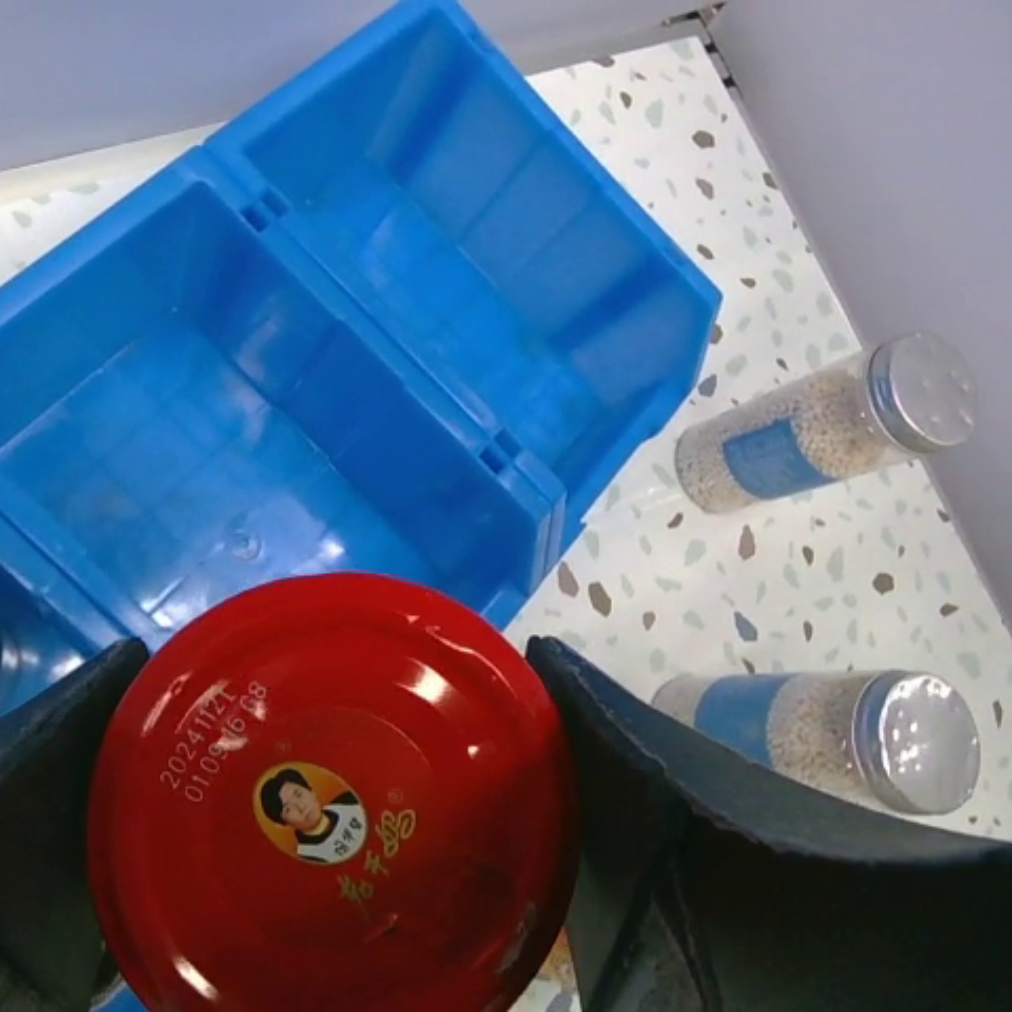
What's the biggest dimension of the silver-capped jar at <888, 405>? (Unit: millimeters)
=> Maybe 157mm.
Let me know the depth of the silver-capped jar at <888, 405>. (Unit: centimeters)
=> That's 37.1cm.
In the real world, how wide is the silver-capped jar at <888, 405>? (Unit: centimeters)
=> The silver-capped jar at <888, 405>: about 5.5cm.
